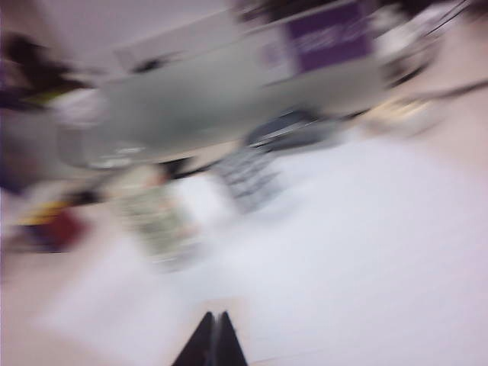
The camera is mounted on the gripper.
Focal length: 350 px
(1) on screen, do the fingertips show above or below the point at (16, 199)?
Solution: Below.
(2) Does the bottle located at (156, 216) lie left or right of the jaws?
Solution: Left.
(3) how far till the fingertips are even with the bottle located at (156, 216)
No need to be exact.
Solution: 0.22 metres.
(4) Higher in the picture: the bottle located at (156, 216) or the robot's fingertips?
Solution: The bottle located at (156, 216).
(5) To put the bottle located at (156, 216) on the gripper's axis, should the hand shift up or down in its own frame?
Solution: Down.
